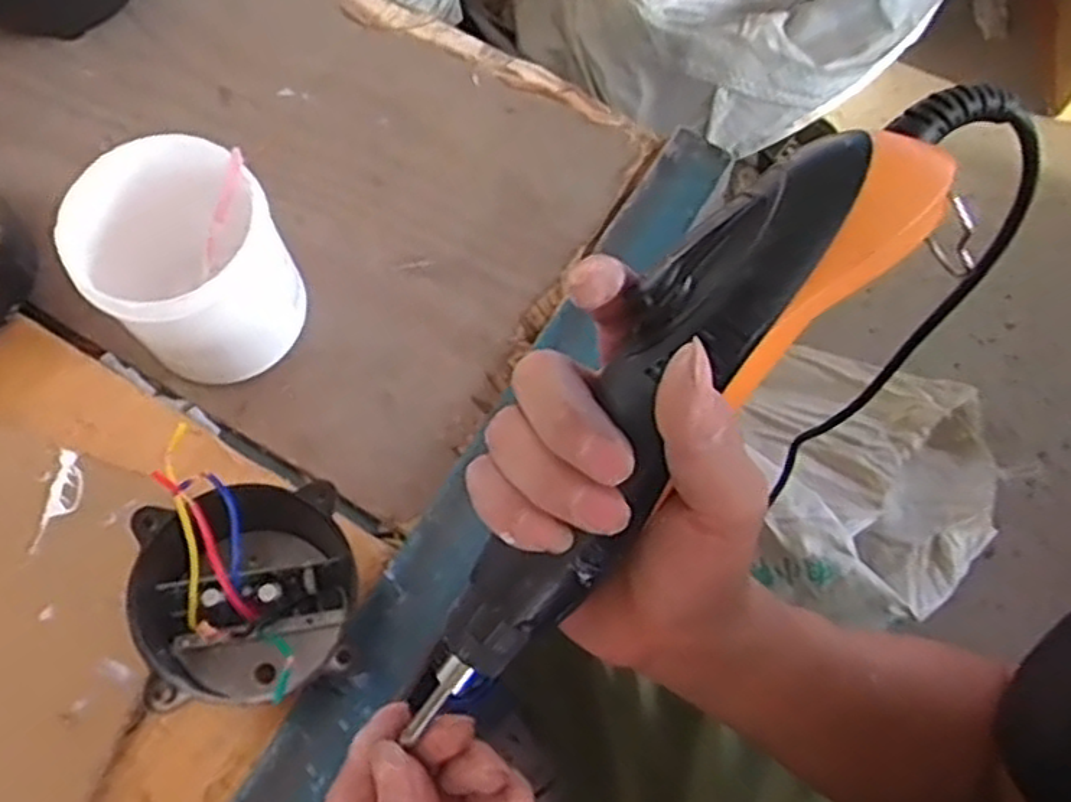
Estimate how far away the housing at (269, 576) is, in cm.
40.8
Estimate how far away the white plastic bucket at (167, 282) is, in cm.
46.6
